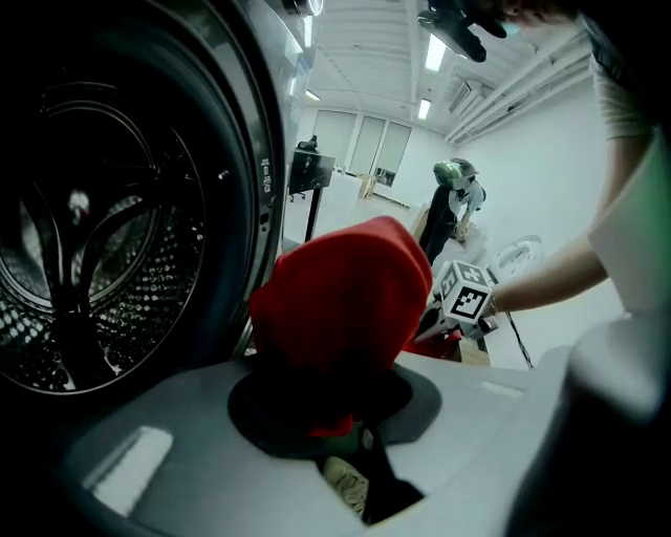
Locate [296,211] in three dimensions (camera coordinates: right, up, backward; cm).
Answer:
(-60.1, 91.6, -250.6)

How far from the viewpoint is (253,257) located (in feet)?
0.81

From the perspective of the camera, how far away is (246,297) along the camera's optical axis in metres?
0.27

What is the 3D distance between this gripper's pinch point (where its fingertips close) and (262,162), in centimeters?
22.2

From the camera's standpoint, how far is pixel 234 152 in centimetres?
12.8

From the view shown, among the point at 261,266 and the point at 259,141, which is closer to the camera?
the point at 259,141

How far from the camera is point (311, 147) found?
2688mm

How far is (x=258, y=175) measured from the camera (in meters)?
0.18

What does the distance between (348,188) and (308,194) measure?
0.86 meters

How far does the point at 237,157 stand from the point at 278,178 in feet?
0.28

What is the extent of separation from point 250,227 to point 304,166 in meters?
0.44

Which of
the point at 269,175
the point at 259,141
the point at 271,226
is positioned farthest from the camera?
the point at 271,226

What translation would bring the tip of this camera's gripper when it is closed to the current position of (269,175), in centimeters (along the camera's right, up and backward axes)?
(-9.8, 18.5, -9.2)

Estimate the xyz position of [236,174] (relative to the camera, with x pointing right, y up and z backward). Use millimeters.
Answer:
(-107, 103, -147)

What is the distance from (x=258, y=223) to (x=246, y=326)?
0.21 metres

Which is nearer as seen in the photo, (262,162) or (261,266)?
(262,162)

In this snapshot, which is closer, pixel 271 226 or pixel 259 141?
pixel 259 141

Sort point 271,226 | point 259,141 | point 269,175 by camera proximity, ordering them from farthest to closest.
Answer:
point 271,226 → point 269,175 → point 259,141

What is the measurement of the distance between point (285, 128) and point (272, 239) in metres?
0.18

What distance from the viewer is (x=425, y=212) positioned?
2.07 meters

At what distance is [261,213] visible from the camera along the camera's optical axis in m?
0.23

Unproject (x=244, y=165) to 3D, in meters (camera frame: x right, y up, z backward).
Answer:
(-0.101, 0.117, -0.150)

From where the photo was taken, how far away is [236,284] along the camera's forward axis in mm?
233

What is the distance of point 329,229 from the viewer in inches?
88.04

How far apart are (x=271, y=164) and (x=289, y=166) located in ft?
0.18
